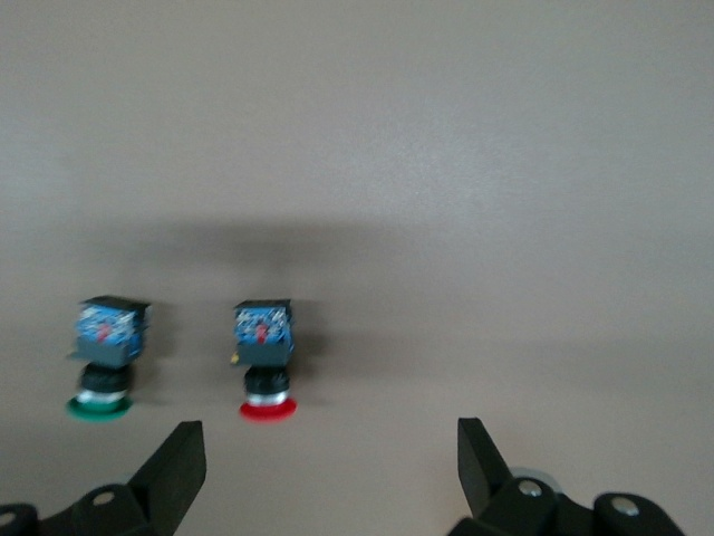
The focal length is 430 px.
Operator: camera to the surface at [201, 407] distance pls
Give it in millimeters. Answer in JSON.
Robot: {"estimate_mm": 320}
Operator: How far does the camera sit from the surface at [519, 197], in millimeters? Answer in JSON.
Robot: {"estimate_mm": 298}
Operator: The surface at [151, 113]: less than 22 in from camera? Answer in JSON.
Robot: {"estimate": true}
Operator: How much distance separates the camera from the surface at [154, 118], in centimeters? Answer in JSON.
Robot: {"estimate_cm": 29.0}
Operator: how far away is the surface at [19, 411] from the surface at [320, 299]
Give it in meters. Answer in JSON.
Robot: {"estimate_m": 0.242}
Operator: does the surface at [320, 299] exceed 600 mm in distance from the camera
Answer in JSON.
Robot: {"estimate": false}
